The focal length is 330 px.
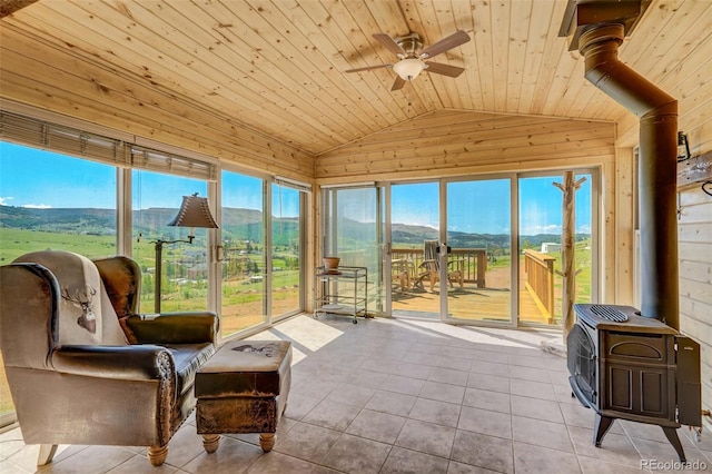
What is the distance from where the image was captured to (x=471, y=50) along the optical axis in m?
2.83

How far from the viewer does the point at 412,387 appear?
264 centimetres

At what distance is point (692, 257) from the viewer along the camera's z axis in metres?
2.21

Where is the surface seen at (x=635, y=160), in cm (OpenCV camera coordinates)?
(299, -81, 354)

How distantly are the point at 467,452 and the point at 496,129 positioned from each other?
3.71m

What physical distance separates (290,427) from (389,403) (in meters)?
0.72

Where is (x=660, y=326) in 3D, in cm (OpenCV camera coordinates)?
(165, 49, 180)

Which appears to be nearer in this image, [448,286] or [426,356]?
[426,356]

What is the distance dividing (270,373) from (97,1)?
7.80 ft

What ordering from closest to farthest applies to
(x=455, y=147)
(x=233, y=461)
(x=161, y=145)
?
1. (x=233, y=461)
2. (x=161, y=145)
3. (x=455, y=147)

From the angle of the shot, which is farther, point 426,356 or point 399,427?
point 426,356

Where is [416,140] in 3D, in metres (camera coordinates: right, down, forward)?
(0.85, -1.36, 4.67)

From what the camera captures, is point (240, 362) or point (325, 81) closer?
point (240, 362)

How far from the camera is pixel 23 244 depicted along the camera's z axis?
2.23 metres

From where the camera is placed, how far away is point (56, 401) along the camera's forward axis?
1.68 meters

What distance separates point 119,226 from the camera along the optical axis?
107 inches

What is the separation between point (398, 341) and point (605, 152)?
318 centimetres

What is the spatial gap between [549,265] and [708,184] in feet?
7.37

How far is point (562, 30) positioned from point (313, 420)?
3109 millimetres

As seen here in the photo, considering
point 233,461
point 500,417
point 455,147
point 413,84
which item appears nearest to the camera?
point 233,461

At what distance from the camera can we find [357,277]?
4.86m

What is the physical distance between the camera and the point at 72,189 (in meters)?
2.48

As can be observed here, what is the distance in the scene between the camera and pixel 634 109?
2059 millimetres
